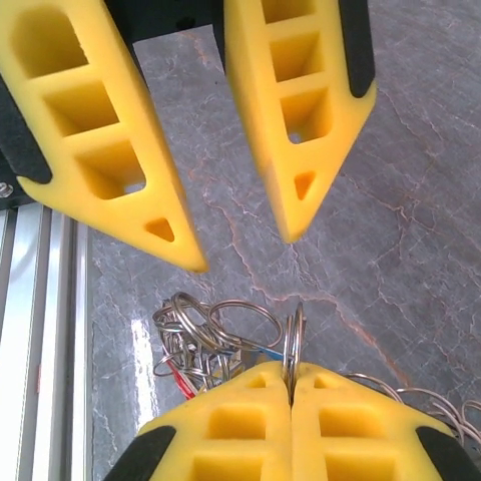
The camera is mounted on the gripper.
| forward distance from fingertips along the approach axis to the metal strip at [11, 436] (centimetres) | 9.1 |
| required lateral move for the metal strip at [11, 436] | left |
